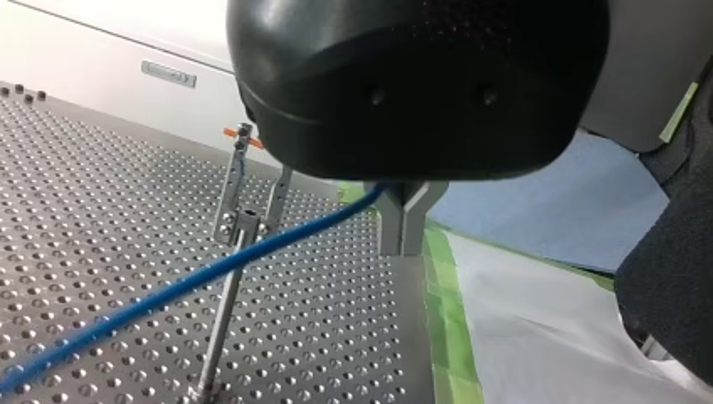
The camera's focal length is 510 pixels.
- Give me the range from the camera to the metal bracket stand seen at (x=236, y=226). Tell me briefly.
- It's 267 mm away.
